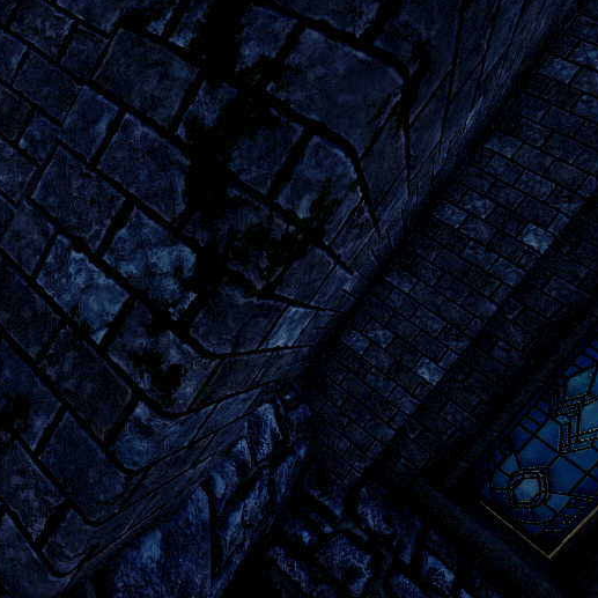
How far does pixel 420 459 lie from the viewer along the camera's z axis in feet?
12.3

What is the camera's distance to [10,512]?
3.26 feet

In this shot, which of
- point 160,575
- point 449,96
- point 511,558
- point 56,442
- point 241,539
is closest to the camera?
point 56,442

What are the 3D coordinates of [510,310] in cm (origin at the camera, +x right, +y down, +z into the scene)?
(200, 12, 363)

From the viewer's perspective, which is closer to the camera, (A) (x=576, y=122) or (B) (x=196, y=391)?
(B) (x=196, y=391)

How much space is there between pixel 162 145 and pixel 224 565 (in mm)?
2205

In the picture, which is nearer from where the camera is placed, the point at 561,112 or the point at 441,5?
the point at 441,5

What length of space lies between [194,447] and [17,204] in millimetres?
1227

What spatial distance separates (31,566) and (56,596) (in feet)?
0.40

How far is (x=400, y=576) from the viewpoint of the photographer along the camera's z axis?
10.7ft

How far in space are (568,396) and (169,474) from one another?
3960 millimetres

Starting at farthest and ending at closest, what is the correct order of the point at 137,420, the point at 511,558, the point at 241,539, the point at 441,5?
the point at 511,558 > the point at 241,539 > the point at 137,420 > the point at 441,5

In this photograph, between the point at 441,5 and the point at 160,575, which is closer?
the point at 441,5

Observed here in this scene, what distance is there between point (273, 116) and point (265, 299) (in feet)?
1.37

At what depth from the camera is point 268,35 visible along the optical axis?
34.2 inches

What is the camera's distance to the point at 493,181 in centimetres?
350

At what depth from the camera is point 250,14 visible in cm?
89

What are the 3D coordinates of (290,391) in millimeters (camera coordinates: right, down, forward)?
(-87, 905, 3558)

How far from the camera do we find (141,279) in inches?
36.3

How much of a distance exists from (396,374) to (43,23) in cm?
343

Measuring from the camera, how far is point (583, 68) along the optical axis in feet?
11.1

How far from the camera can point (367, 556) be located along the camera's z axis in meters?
3.37

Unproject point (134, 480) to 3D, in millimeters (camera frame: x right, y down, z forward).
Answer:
(-435, 481, 939)
